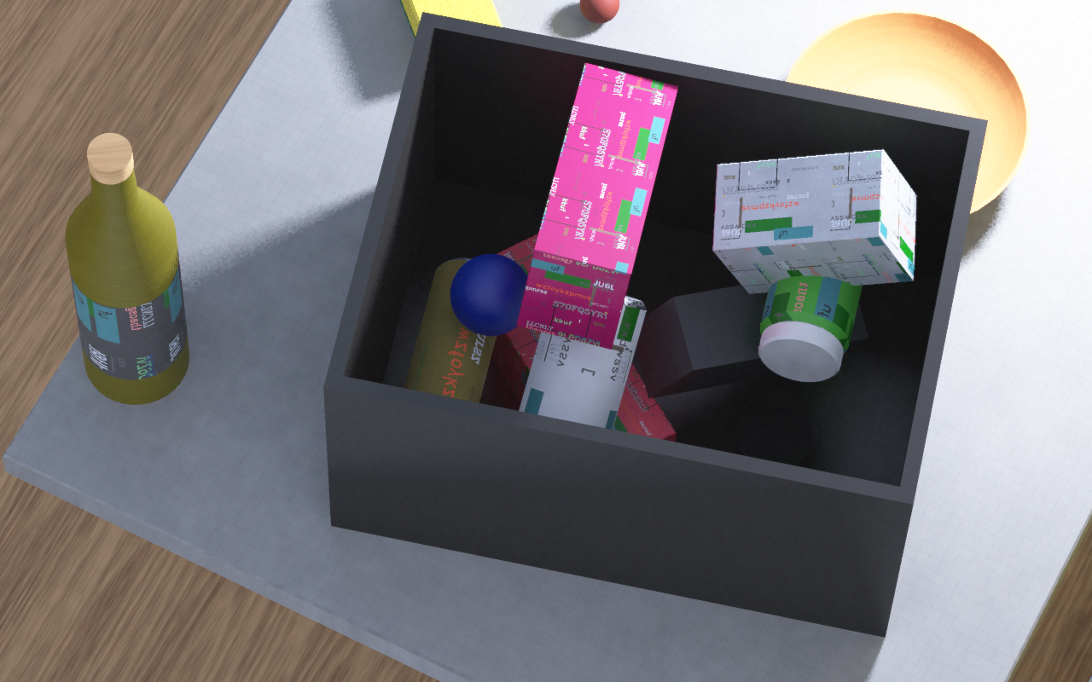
1. Estimate the camera's range to the bottle at x=126, y=281. Report lengths in feet.
10.3
2. I want to know how far the ball at x=488, y=294 is from the camera. Report lengths in feet.
10.4
3. How much distance separates the camera from the box at x=816, y=220? Report lengths in feet.
10.2
4. how far is the ball at x=488, y=294 from the spot at pixel x=713, y=424 in real life
Report lengths in feet.
0.8
